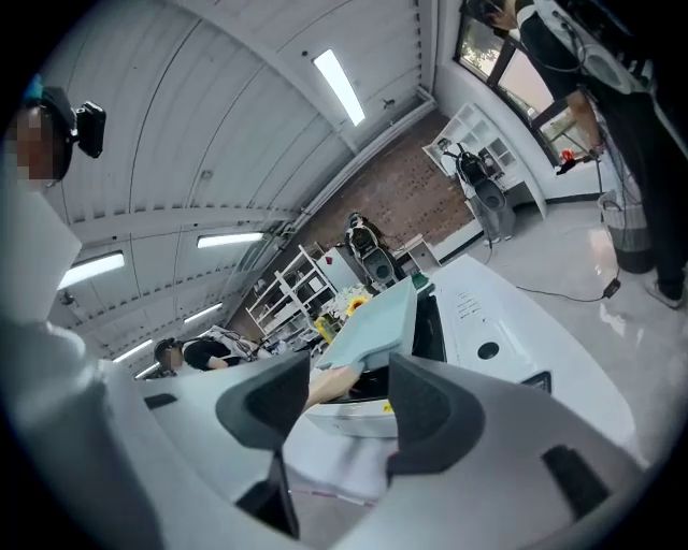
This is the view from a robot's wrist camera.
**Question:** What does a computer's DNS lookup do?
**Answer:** It translates a domain name into an IP address.

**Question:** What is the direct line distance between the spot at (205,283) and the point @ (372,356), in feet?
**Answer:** around 14.5 feet

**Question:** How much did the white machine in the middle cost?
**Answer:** Can't tell the price of the machine from a photo.

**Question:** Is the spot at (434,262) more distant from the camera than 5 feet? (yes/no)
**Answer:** yes

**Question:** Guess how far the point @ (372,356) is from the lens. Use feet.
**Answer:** around 0.6 feet

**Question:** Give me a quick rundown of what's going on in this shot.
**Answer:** It's a wide fisheye view of a bright indoor workspace with a white ceiling, strip lights and a brick wall at the back. Several people wearing backpack-style gear are spread around the room near shelves and tables. In the foreground, pale gripper jaws with dark pads are in front of a white machine with a raised lid.

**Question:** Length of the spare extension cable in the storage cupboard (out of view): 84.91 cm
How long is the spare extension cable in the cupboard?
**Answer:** The spare extension cable is listed as 84.91 cm long.

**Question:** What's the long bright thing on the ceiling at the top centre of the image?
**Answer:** a strip light

